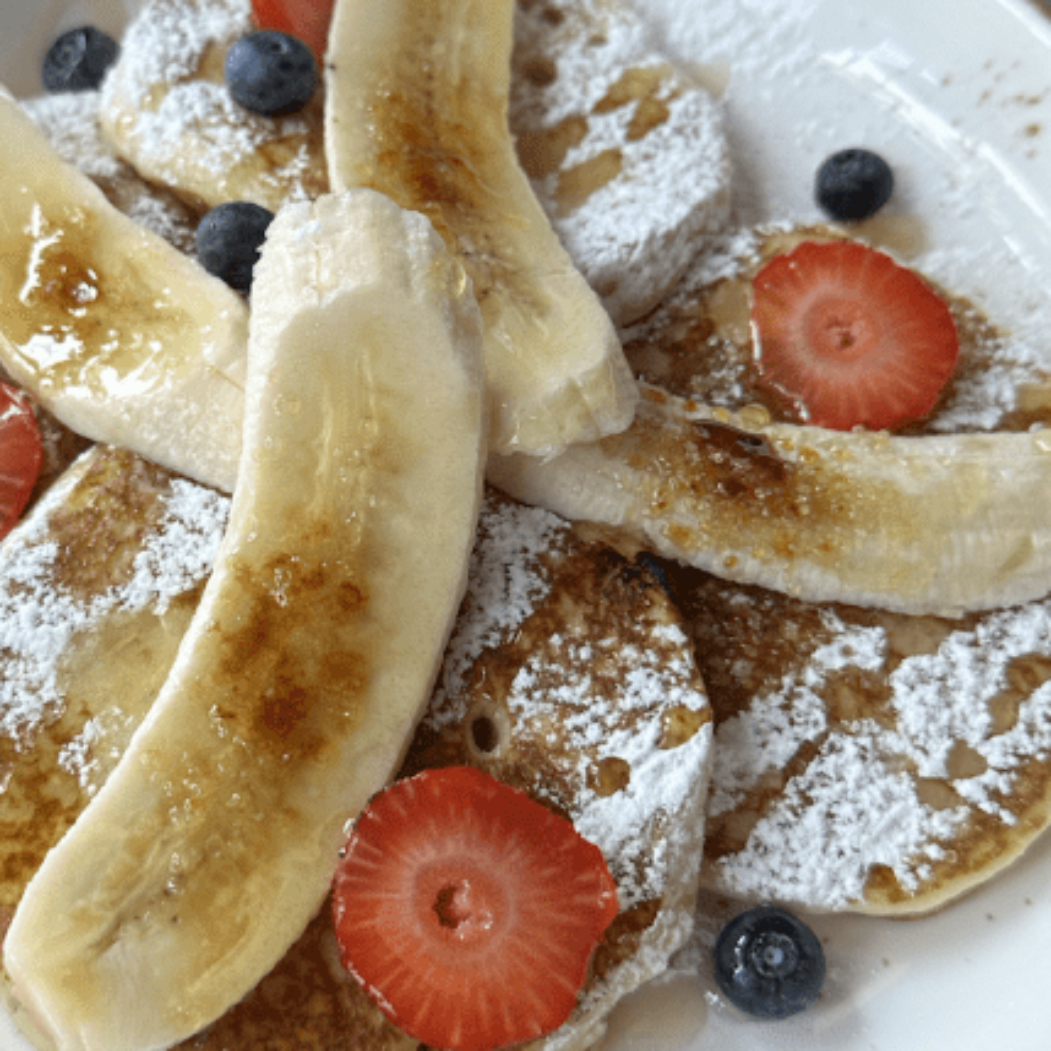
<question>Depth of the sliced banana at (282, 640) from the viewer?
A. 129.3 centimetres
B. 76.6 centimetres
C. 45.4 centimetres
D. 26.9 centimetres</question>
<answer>D. 26.9 centimetres</answer>
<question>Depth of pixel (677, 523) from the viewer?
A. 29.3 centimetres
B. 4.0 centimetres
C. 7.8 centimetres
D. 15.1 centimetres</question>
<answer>A. 29.3 centimetres</answer>
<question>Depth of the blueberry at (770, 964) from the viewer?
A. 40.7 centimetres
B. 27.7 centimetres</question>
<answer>B. 27.7 centimetres</answer>
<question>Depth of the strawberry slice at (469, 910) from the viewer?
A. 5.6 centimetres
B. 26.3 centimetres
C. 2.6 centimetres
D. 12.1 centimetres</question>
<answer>B. 26.3 centimetres</answer>
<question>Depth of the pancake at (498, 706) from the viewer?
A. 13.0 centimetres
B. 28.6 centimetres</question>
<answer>B. 28.6 centimetres</answer>
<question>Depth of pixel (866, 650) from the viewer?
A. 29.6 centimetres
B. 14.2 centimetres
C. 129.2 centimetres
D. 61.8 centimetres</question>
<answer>A. 29.6 centimetres</answer>
